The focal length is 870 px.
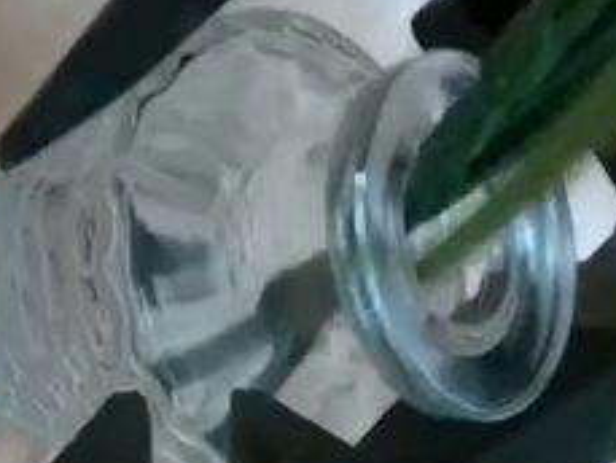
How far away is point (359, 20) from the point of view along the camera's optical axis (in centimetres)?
27.0

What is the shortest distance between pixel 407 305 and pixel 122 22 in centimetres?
4.8

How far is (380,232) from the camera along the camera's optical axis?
0.108 meters

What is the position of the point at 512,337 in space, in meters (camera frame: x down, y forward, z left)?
(0.013, 0.110, -0.023)

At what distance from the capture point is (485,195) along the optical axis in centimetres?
10.8

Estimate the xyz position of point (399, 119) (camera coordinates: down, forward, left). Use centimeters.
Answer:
(-1.3, 11.0, -1.0)

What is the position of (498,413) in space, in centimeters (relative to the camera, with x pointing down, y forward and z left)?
(2.1, 10.7, -2.1)

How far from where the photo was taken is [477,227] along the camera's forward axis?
0.357 ft

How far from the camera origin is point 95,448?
0.084 meters

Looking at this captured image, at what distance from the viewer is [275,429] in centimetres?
9.3

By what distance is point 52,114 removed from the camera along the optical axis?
106 millimetres

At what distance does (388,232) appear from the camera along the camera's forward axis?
0.356 ft

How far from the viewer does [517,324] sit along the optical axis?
0.111m
